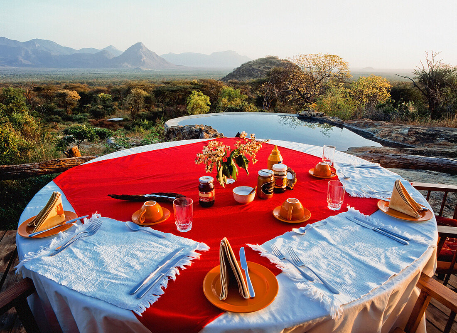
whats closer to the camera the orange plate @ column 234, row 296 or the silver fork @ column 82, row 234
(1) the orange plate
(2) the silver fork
(1) the orange plate
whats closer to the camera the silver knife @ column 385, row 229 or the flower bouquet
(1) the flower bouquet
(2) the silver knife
(2) the silver knife
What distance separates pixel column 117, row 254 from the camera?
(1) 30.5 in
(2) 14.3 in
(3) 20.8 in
(1) 30.5 in
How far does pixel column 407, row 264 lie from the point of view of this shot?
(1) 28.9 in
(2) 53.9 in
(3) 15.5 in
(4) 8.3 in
(1) 28.9 in
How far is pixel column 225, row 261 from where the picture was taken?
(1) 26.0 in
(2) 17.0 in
(1) 26.0 in
